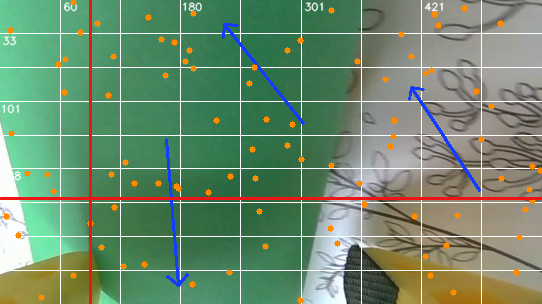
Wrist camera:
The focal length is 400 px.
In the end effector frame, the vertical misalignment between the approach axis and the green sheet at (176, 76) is 5.0 cm up.
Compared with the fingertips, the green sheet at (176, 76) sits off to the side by 0.8 cm left.
